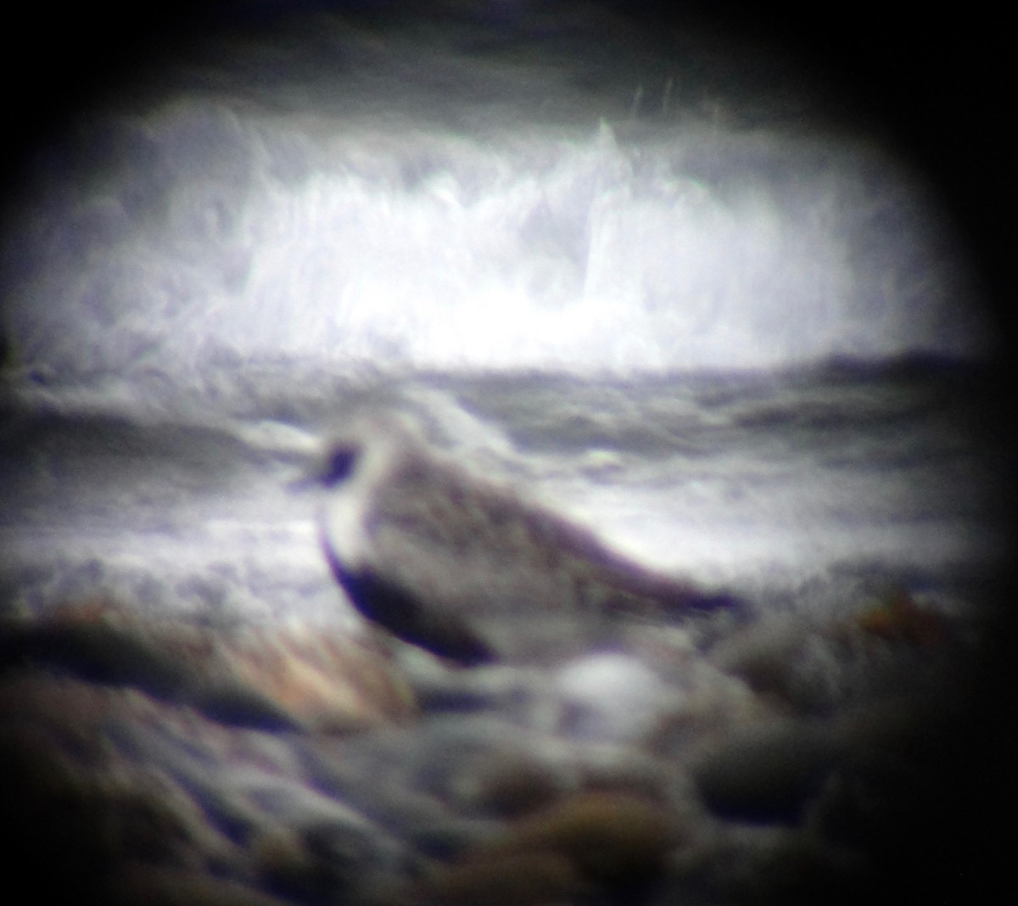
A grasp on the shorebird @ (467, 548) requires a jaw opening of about 10.8 cm.
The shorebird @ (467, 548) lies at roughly 47.9 cm from the camera.
